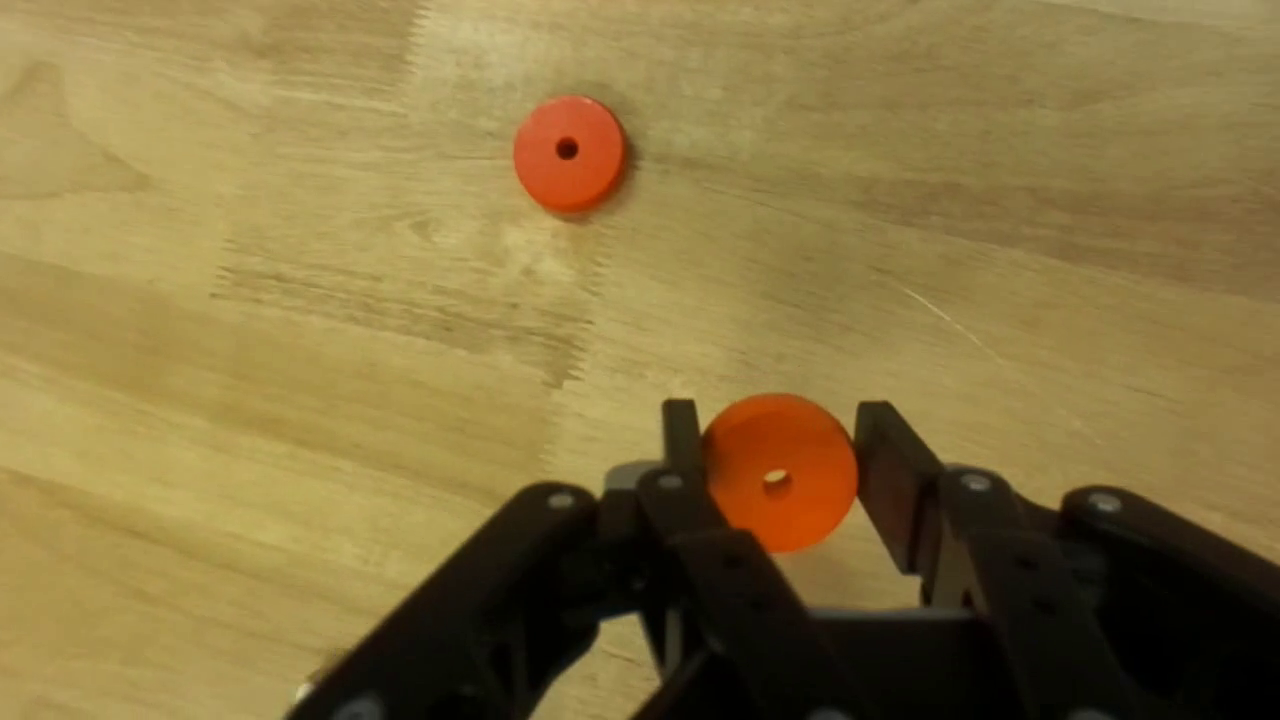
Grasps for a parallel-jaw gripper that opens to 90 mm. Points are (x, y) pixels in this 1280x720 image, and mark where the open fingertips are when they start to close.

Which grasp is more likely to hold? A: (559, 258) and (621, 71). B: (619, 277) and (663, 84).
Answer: A

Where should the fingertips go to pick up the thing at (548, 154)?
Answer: [[505, 214], [646, 104]]

